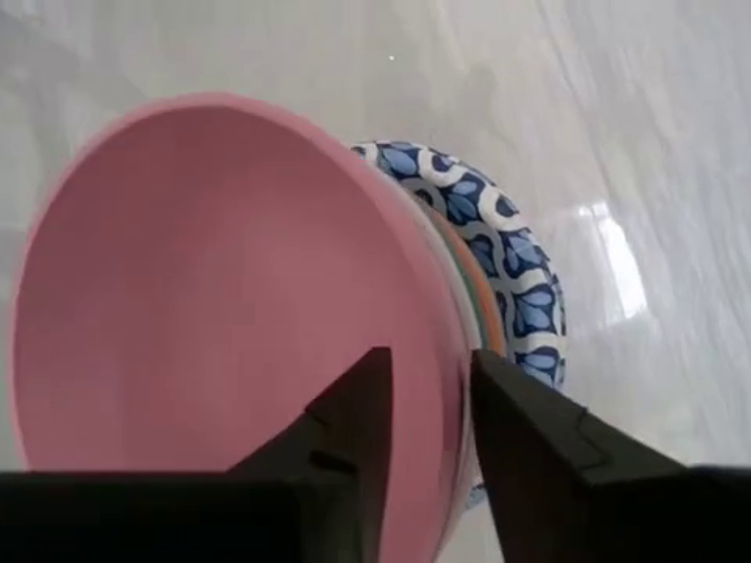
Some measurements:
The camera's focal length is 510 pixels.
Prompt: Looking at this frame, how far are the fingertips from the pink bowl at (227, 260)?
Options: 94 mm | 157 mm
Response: 94 mm

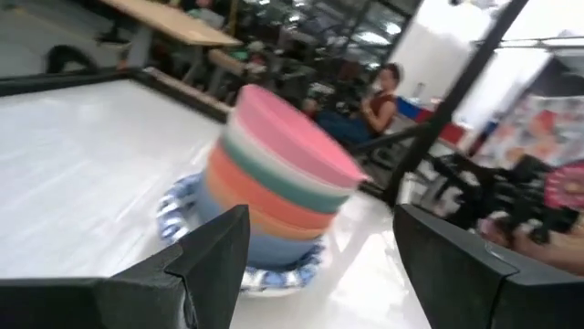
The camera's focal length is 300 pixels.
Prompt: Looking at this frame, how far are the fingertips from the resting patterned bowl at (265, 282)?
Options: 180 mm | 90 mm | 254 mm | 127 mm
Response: 180 mm

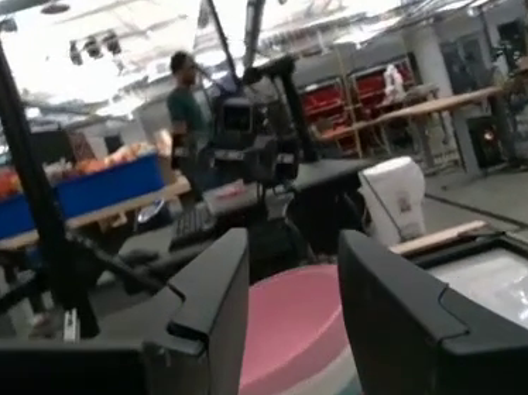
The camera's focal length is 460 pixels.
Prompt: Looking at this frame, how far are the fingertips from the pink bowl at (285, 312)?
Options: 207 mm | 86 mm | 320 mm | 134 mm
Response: 320 mm

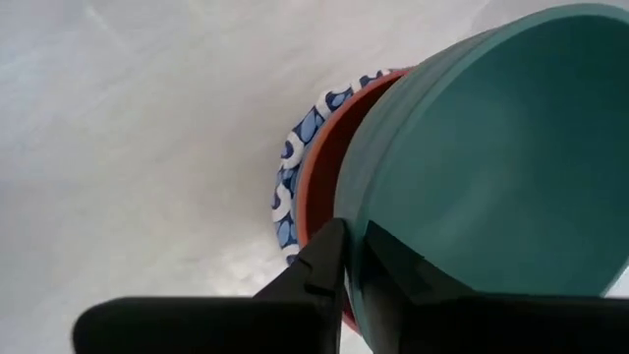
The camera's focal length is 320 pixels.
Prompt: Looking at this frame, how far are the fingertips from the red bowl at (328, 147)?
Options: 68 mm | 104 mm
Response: 68 mm

